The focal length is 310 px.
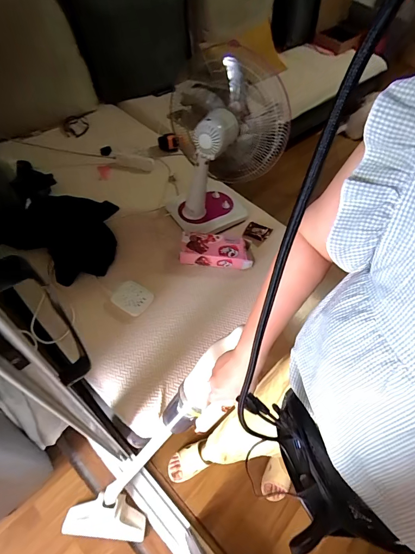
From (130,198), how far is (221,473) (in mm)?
1212

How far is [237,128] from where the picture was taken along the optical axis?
104.0cm

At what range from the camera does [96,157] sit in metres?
1.419

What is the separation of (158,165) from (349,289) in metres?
1.263

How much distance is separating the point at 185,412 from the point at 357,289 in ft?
1.662

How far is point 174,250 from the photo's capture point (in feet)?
4.123

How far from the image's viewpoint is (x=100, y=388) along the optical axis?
0.923m

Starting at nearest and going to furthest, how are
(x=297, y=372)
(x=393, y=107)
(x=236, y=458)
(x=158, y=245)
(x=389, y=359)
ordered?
(x=393, y=107) < (x=389, y=359) < (x=297, y=372) < (x=236, y=458) < (x=158, y=245)

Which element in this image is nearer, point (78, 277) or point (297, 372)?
point (297, 372)

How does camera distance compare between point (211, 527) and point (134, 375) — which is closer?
point (134, 375)

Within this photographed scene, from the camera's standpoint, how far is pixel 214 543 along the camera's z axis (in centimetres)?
108.0

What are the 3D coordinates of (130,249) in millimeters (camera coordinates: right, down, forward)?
(-292, -105, 1204)

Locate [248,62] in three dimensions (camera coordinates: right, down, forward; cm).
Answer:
(13.2, -68.6, 101.1)

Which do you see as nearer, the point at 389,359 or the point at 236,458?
the point at 389,359

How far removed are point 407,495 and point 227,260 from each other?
0.894 meters

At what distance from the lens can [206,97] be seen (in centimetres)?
111.9

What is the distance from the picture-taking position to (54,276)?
1050mm

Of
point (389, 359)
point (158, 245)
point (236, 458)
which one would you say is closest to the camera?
point (389, 359)

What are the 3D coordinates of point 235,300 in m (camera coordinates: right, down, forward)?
(0.097, 0.081, 1.086)

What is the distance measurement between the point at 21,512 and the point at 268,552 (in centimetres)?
84.9

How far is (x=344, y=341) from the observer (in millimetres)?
314

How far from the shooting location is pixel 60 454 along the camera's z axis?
3.820 ft

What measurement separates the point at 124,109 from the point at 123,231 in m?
0.878
